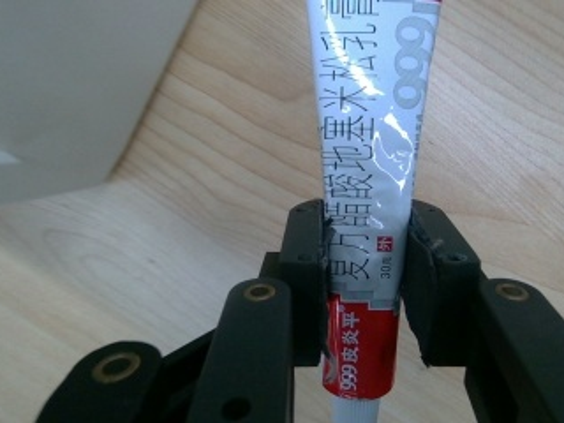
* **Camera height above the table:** 6.8 inches.
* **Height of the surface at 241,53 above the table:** 0.0 inches.
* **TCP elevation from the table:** 2.4 inches.
